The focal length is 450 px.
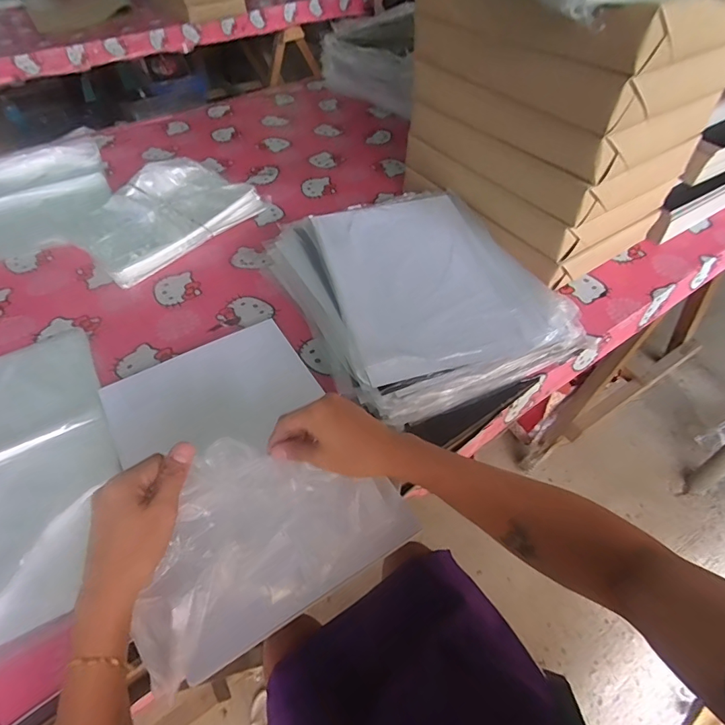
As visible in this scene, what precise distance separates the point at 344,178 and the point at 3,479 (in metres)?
0.827

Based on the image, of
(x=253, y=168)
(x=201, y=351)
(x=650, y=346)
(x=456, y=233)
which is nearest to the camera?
(x=201, y=351)

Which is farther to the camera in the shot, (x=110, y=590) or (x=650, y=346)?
(x=650, y=346)

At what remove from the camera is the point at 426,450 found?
0.407m

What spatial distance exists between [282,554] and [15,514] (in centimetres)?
32.4

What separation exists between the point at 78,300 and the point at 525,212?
74.4 cm

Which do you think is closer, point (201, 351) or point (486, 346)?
point (486, 346)

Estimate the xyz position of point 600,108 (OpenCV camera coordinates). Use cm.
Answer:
(28.9, -30.8, 54.4)

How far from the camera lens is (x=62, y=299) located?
2.457ft

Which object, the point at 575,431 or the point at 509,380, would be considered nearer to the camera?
the point at 509,380

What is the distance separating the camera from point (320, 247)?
2.349 ft

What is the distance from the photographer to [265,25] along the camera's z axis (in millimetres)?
2230

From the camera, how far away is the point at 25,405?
60.1 cm

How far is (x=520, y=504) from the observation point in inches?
15.31

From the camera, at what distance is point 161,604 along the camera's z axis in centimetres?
36.9

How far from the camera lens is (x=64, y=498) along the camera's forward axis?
513 millimetres

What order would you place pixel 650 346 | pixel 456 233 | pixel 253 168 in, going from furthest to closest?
1. pixel 650 346
2. pixel 253 168
3. pixel 456 233

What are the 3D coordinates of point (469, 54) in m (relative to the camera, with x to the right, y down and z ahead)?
(0.160, -0.461, 0.671)

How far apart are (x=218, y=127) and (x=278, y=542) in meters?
1.167

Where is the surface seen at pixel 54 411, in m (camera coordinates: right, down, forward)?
(-0.411, 0.065, 0.601)

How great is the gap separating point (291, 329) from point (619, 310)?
0.522 m

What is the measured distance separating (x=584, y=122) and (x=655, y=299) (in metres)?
0.341

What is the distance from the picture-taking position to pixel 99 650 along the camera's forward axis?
30.8 centimetres
